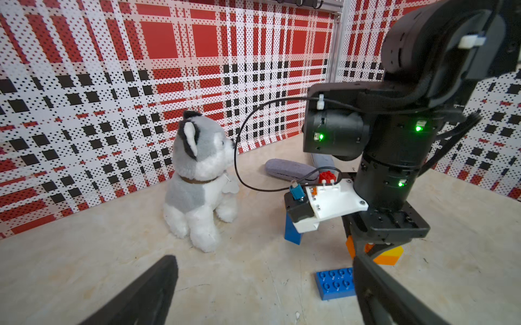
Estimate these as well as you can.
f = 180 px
**Question:** Does the blue brick at (335, 285) lie closer than 200 mm to the tips of the claw?
[A] Yes
[B] No
**Answer:** [B] No

**Question:** what sideways move puts the gripper in line with the stuffed dog?
[A] right: 113 mm
[B] left: 113 mm
**Answer:** [B] left: 113 mm

**Question:** How much more must the gripper move forward for its fingers to be level with the stuffed dog?
[A] 409 mm
[B] 111 mm
[C] 213 mm
**Answer:** [C] 213 mm

